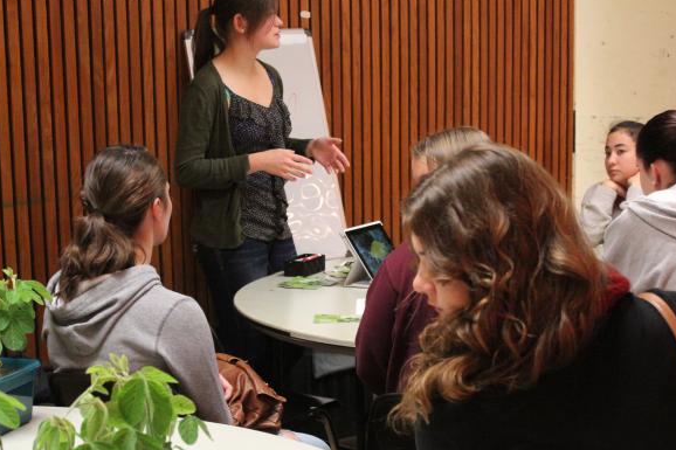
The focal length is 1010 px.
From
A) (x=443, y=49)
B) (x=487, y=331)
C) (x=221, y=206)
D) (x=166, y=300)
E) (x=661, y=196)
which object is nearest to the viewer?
(x=487, y=331)

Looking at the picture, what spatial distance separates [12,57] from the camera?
465 centimetres

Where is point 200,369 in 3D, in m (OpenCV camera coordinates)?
(-0.32, 0.33, 2.30)

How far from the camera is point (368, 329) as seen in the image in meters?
2.79

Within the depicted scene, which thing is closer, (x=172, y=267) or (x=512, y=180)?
(x=512, y=180)

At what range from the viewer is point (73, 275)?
2.48m

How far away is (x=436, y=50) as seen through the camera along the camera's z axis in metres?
6.33

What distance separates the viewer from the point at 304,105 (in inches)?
215

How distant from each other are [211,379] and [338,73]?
12.3 ft

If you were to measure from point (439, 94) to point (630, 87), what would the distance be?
1.77 m

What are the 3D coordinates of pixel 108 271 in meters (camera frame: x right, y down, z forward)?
(-0.57, 0.12, 2.46)

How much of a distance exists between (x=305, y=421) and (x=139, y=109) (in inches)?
71.8

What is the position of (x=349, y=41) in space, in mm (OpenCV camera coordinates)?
(63, -1067, 5885)

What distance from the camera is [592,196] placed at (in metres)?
5.27

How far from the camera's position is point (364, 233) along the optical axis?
409 centimetres

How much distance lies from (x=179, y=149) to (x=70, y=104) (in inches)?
24.9

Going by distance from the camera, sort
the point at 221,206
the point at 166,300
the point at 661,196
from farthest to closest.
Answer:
the point at 221,206 > the point at 661,196 > the point at 166,300

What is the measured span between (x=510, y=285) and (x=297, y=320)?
1.91 metres

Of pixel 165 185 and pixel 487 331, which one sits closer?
pixel 487 331

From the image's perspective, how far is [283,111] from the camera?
4.90 metres

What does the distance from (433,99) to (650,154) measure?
128 inches

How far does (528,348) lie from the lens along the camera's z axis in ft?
5.13

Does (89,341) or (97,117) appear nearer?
(89,341)
